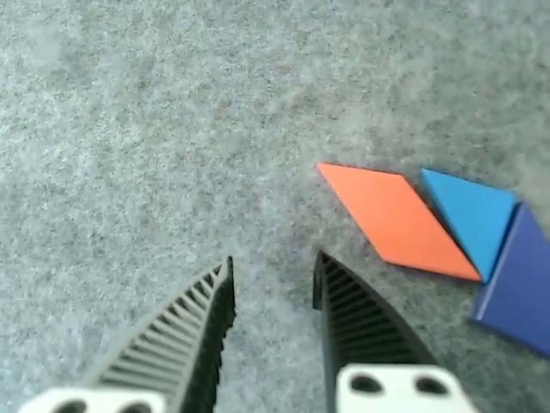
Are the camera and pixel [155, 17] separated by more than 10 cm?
Yes
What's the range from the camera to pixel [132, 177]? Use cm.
Pixel [132, 177] sits about 17.9 cm away.
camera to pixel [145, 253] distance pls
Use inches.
Its depth is about 6.7 in.
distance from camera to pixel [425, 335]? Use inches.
Looks like 5.7 in.
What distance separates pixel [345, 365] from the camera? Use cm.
Estimated at 8.3 cm.
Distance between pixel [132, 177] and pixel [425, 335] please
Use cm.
My estimate is 14.1 cm.
